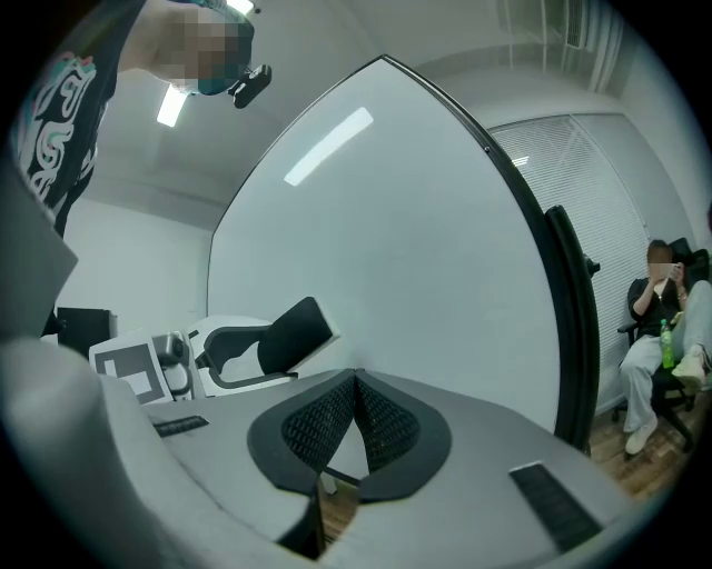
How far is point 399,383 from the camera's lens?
15.3 centimetres

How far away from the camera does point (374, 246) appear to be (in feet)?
0.63

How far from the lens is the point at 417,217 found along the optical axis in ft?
0.54

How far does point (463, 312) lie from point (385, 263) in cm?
9.3

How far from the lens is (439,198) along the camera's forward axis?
154 millimetres

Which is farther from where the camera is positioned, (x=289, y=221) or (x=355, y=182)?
(x=289, y=221)

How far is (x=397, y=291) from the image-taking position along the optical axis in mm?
171

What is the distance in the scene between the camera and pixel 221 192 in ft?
6.22

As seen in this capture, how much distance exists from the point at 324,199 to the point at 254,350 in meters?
0.36

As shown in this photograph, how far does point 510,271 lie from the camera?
0.11 meters

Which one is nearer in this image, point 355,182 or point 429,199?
point 429,199

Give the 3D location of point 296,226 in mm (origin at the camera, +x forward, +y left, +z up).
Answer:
(283, 107, 102)

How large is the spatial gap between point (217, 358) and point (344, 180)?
29.4cm

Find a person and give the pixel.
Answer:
[658, 322]

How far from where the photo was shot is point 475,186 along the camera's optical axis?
0.437 feet

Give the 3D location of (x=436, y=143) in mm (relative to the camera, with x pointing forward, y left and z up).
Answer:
(156, -96, 168)

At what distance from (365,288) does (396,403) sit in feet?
0.45

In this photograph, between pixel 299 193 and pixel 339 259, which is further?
pixel 299 193
